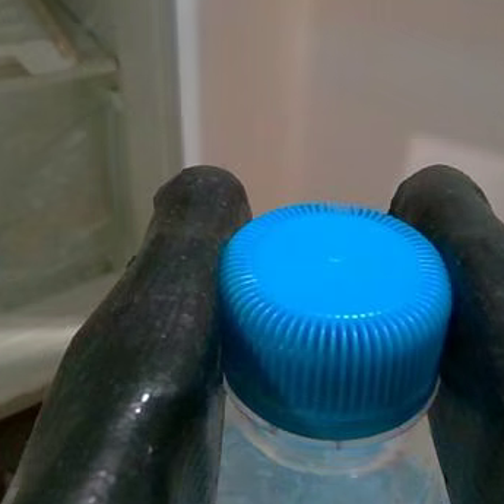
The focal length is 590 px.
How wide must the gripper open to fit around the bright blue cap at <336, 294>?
Measured across, the bright blue cap at <336, 294> comes to 2.6 centimetres.
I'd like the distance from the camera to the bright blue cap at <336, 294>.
From the viewpoint of this photo, the bright blue cap at <336, 294> is 6.8 centimetres away.
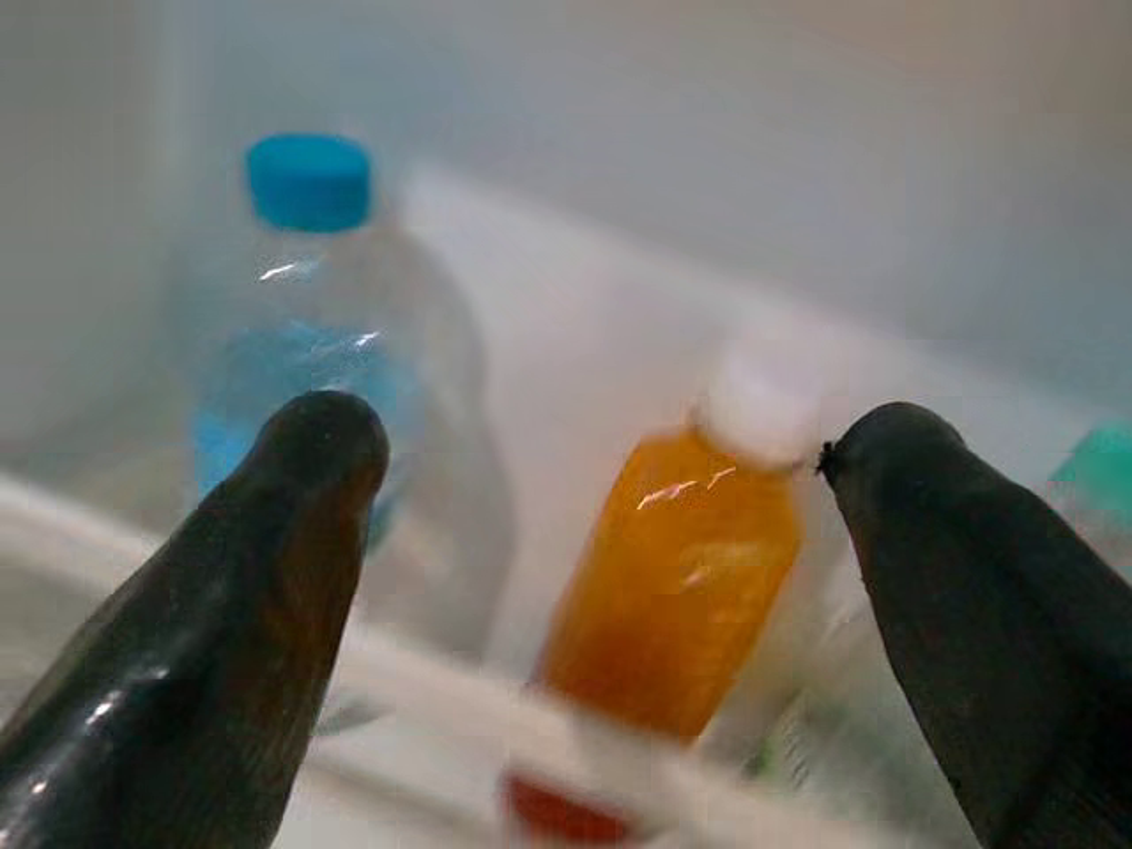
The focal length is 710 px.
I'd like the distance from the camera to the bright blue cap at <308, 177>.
From the viewpoint of this photo, the bright blue cap at <308, 177> is 17.1 centimetres away.
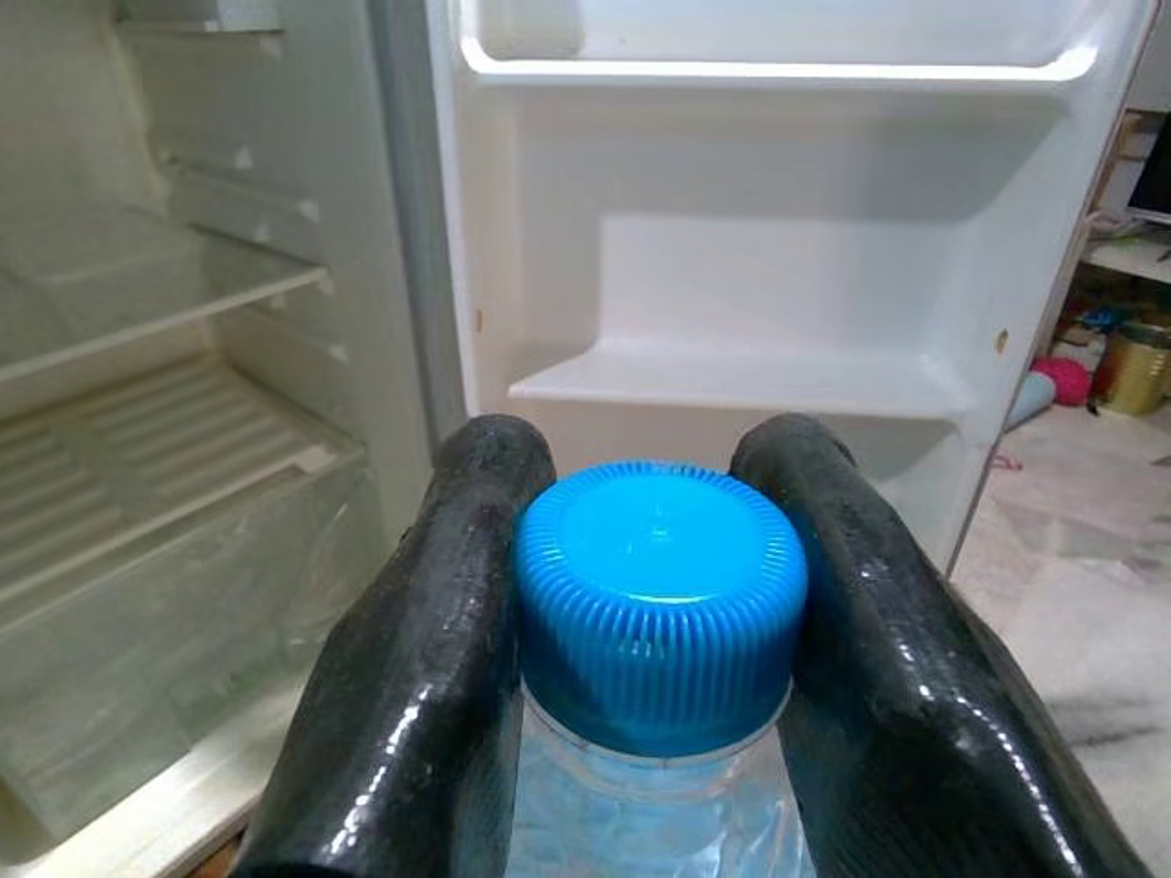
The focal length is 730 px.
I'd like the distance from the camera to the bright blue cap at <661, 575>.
From the viewpoint of this photo, the bright blue cap at <661, 575> is 6.8 centimetres away.
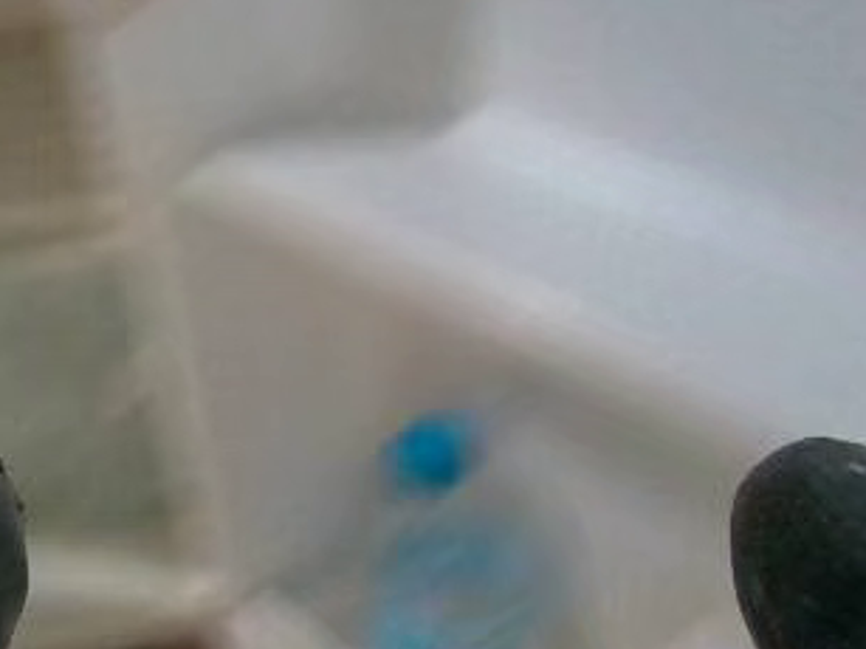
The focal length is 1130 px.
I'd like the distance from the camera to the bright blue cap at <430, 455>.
From the viewpoint of this photo, the bright blue cap at <430, 455> is 42.8 centimetres away.
